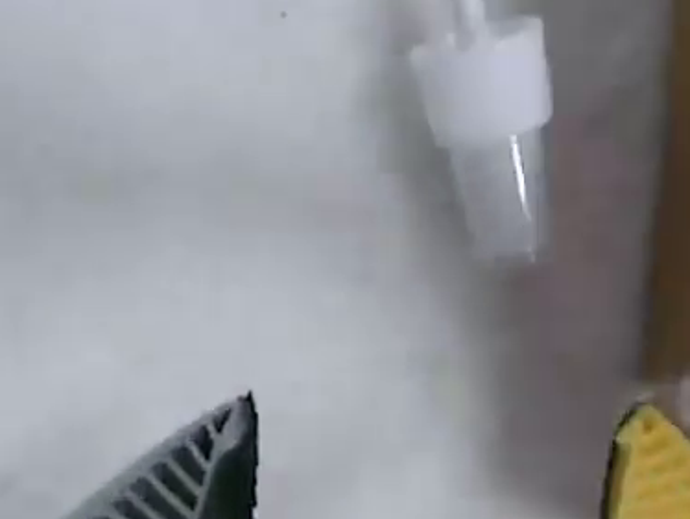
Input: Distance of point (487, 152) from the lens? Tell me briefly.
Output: Point (487, 152) sits 6.7 inches from the camera.
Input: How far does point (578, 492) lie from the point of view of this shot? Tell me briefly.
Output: Point (578, 492) appears at a camera distance of 7.5 inches.
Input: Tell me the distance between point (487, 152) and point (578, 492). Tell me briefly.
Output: Between point (487, 152) and point (578, 492), the distance is 3.2 inches.
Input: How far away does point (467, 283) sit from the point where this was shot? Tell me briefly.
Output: The depth of point (467, 283) is 7.2 inches.
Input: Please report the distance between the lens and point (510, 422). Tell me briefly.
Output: Looking through the camera, point (510, 422) is about 7.4 inches away.
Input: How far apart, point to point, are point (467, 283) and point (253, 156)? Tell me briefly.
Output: Taking depth into account, point (467, 283) and point (253, 156) are 2.1 inches apart.
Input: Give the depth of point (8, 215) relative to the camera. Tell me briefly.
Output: Point (8, 215) lies at roughly 7.0 inches from the camera.
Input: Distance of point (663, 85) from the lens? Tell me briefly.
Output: Measured from the camera, point (663, 85) is 6.9 inches away.
